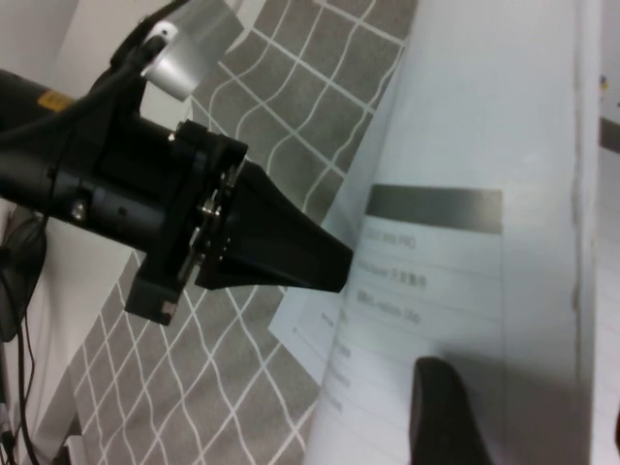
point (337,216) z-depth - 338 millimeters
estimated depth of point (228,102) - 481 millimeters
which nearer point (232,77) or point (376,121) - point (376,121)
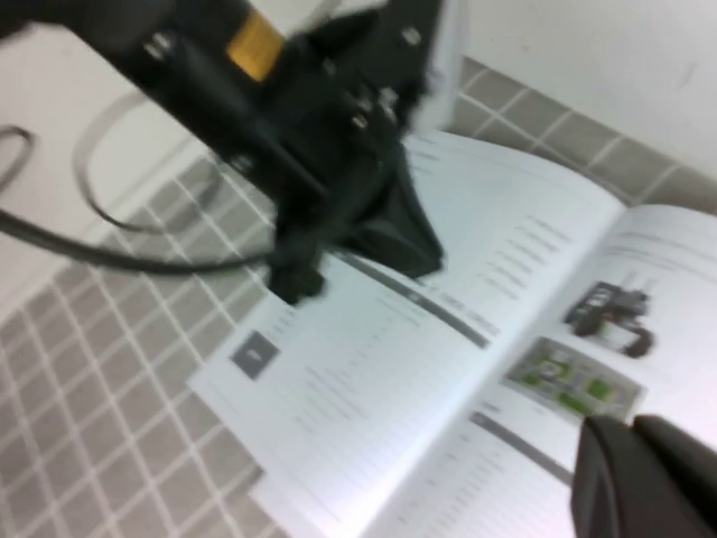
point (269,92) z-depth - 278 millimeters
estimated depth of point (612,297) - 411 millimeters
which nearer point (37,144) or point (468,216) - point (468,216)
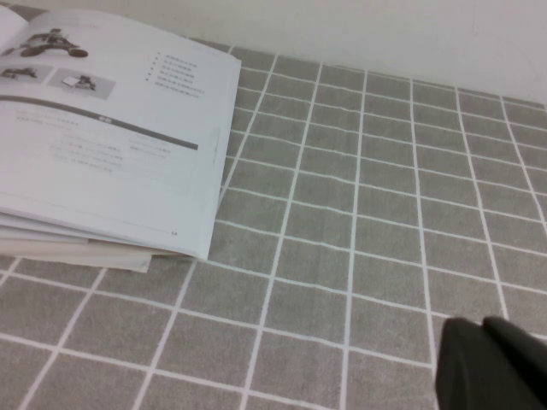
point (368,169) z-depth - 430 millimeters
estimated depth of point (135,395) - 254 millimeters
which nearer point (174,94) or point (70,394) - point (70,394)
